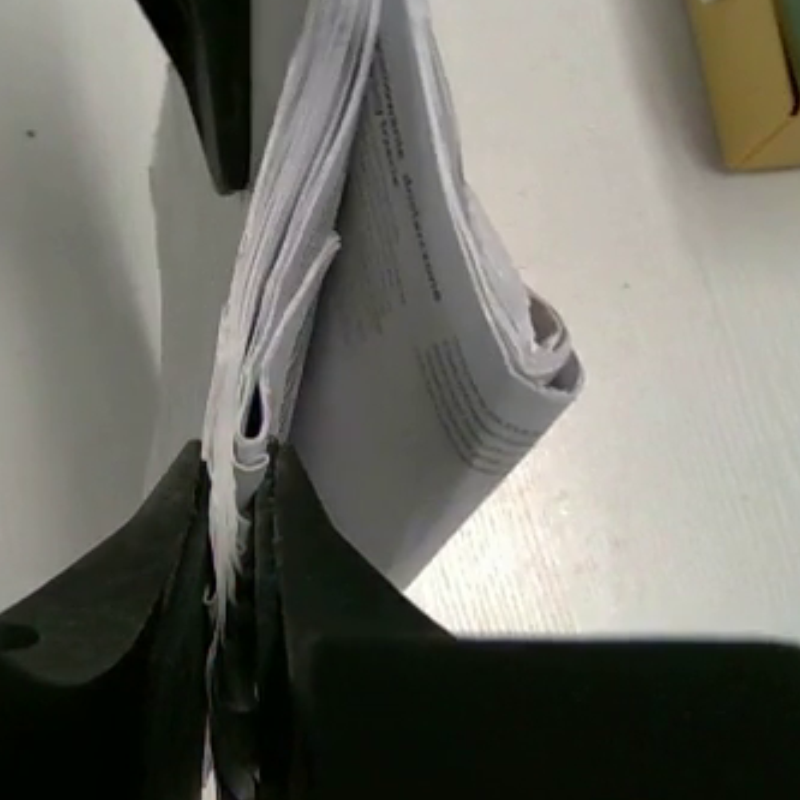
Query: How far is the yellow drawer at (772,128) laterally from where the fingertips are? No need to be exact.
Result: Right 24 cm.
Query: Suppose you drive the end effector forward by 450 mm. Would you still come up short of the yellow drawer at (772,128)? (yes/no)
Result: No.
